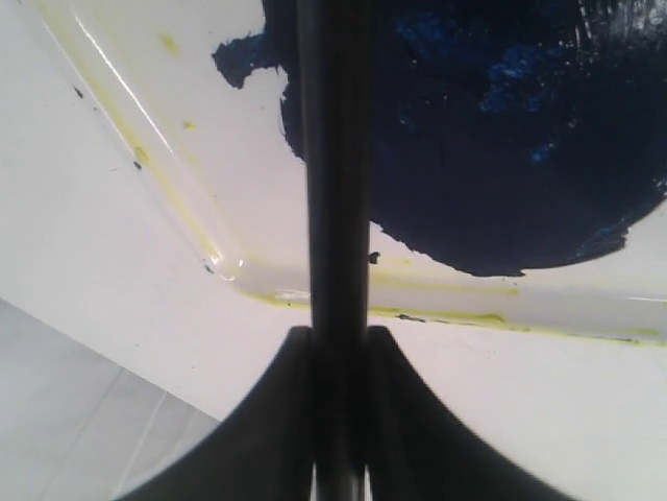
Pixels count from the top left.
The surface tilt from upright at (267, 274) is 70 degrees.
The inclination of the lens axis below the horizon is 35 degrees.
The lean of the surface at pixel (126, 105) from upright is 65 degrees.
